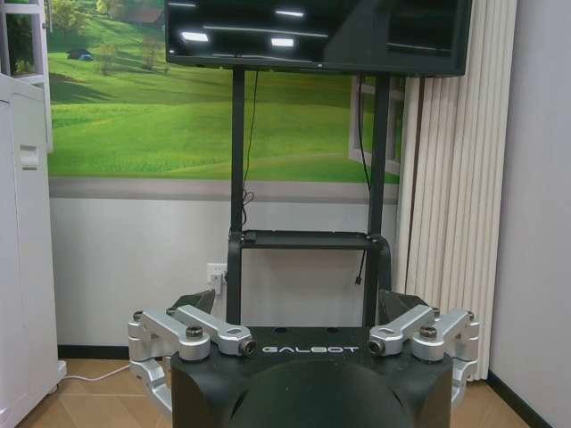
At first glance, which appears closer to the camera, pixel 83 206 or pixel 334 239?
pixel 334 239

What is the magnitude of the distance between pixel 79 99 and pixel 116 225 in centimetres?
50.3

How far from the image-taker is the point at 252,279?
1.44 m

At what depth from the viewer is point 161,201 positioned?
1392mm

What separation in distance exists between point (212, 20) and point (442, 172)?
36.52 inches

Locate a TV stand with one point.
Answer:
(308, 242)

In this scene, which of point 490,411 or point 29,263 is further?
point 490,411

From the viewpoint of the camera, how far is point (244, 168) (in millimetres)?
1381

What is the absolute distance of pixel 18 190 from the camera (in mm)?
991

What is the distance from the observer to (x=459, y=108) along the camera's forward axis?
1231 millimetres

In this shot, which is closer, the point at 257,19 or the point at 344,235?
the point at 257,19

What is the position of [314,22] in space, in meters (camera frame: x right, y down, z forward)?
(0.105, -0.609, 1.085)

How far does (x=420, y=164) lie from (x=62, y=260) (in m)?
1.45

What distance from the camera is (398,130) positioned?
4.433 feet

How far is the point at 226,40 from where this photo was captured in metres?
1.08

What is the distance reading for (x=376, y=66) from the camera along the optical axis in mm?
1119

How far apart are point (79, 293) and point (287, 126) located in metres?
1.09

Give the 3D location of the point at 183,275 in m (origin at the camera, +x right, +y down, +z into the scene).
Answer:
(-0.401, 0.242, 1.436)
